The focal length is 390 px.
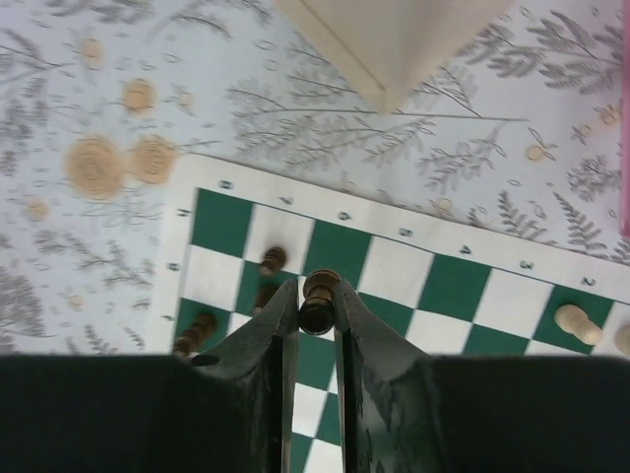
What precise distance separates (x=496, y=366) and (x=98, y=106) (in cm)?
26.8

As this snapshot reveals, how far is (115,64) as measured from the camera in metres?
0.228

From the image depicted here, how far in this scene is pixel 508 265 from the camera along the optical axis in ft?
0.746

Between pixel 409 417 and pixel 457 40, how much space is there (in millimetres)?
206

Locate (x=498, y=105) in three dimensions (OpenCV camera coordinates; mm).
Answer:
(99, -74, 211)

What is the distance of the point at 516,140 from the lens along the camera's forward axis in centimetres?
21.3

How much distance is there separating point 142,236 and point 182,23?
131mm

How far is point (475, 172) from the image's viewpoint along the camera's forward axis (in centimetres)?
21.9

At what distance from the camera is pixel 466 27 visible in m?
0.195

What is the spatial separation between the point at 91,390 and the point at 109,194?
0.247m

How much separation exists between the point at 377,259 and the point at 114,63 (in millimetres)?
197

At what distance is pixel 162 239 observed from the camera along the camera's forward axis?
9.76 inches

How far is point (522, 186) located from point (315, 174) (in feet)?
0.389

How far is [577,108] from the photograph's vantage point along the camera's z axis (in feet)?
0.678

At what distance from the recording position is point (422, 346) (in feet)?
0.800

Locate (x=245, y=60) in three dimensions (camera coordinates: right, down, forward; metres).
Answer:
(-0.042, -0.103, 0.220)

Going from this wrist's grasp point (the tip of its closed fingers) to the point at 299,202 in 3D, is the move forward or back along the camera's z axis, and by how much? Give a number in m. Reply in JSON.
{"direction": "forward", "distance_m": 0.083}

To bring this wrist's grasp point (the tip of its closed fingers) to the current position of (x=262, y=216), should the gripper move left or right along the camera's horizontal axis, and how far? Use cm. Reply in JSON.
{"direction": "left", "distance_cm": 3.3}

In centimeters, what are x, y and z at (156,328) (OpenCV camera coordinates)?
(-11.1, 6.0, 26.2)

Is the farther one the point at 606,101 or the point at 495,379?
the point at 606,101

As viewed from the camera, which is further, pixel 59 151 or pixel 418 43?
pixel 59 151

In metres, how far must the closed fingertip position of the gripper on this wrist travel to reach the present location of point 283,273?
0.097

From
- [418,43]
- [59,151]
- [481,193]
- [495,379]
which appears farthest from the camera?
[59,151]

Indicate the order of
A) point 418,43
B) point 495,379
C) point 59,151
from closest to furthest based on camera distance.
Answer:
point 495,379 → point 418,43 → point 59,151

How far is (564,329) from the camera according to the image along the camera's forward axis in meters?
0.225

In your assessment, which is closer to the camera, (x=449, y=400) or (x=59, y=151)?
(x=449, y=400)

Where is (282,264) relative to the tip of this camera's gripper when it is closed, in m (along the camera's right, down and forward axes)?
(-0.020, -0.005, 0.082)
